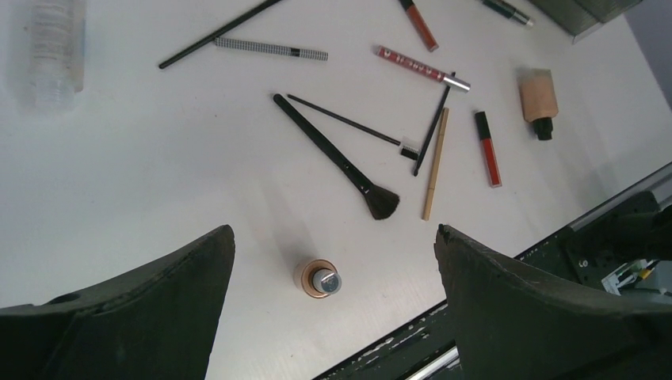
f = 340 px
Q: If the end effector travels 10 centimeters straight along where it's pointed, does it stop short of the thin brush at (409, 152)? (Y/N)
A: Y
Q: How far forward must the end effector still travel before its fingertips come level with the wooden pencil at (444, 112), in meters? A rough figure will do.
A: 0.28
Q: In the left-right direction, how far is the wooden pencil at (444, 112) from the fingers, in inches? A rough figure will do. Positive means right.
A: 6
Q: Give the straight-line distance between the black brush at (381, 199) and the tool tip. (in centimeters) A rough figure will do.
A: 25
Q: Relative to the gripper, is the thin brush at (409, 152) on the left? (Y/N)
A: N
